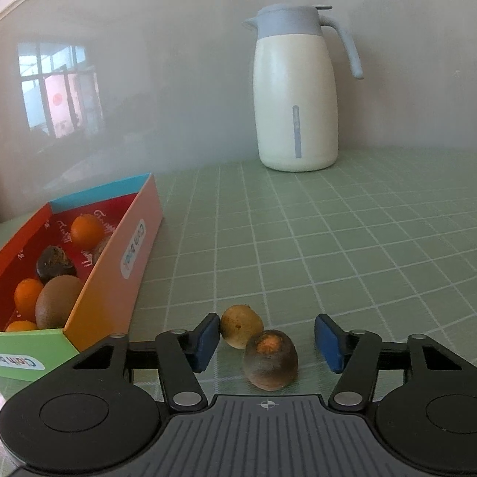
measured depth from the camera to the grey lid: 278 mm
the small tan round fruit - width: 23 mm
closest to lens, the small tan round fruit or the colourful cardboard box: The small tan round fruit
